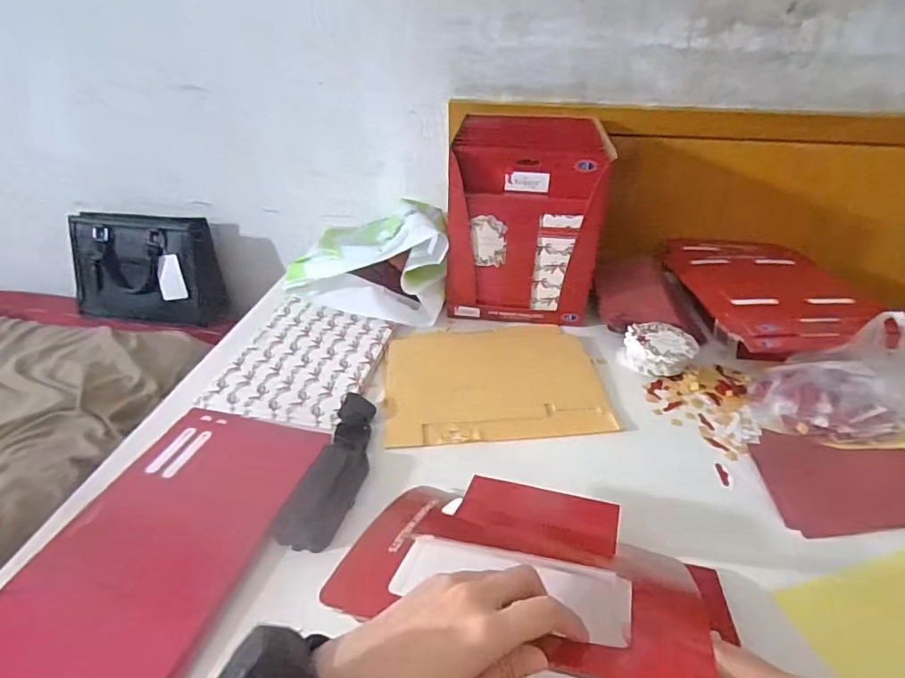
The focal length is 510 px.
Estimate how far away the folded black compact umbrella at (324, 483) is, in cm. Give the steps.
Endpoints: (374, 406), (292, 550)
Physical size ≈ 16.7 cm
Apparent size = sqrt((374 - 292)^2 + (550 - 406)^2) = 166 px
Depth = focal length * physical size / apparent size = 510 * 16.7 / 166 = 51.3 cm
